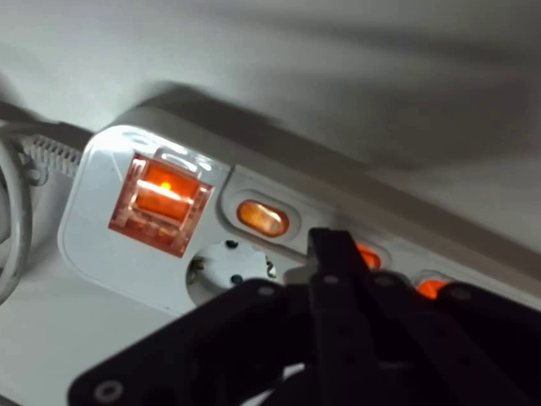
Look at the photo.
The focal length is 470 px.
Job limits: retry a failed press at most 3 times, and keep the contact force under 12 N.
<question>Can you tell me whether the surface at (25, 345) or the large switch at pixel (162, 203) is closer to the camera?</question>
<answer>large switch at pixel (162, 203)</answer>
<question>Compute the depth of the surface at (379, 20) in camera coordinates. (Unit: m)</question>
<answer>0.195</answer>
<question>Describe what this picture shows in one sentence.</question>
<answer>A white power strip with glowing orange switches lies on a pale surface, with a black gripper reaching over its sockets from the bottom of the view.</answer>
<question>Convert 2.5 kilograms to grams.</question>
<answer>2500 grams</answer>
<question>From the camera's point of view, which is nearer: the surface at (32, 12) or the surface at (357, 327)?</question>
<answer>surface at (357, 327)</answer>
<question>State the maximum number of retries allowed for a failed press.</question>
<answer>3 retries</answer>
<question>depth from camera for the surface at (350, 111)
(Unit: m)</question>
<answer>0.209</answer>
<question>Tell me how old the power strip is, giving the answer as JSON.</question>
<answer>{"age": null, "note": "can't tell the power strip's age from a photo"}</answer>
